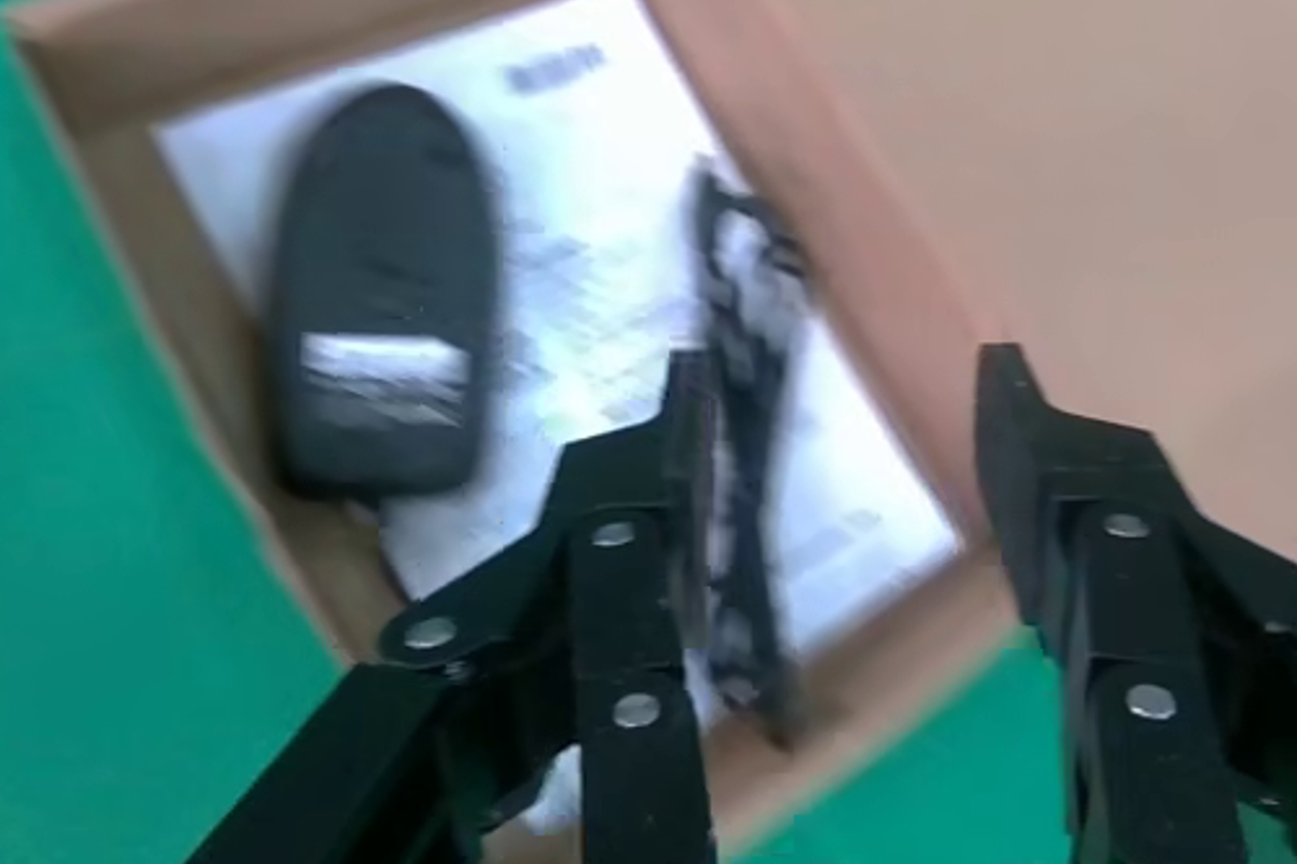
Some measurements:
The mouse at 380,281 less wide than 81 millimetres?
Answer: yes
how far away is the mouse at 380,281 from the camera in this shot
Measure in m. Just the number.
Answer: 0.284
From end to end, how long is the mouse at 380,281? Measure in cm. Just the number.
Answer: 11.3
